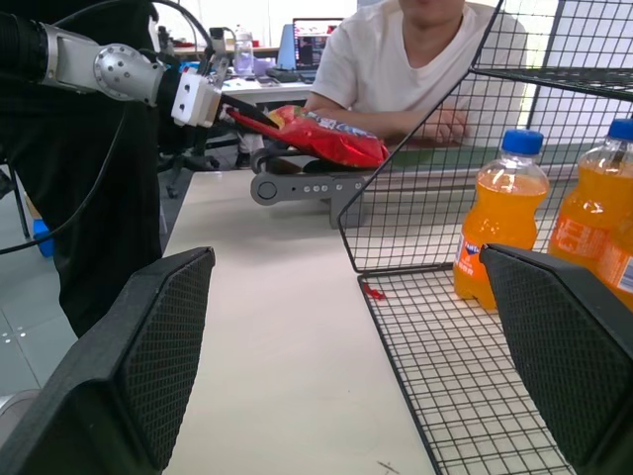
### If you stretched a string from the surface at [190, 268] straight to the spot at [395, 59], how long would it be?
35.1 inches

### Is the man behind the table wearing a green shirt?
No, his shirt is white.

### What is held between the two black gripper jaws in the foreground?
Nothing

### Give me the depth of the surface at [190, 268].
3.3 inches

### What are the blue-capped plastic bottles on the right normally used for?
Holding drinks

